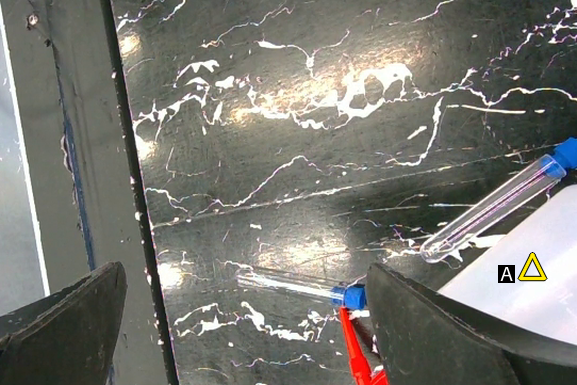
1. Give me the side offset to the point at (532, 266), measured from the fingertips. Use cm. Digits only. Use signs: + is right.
11.8
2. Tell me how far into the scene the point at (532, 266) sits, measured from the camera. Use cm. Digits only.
16.9
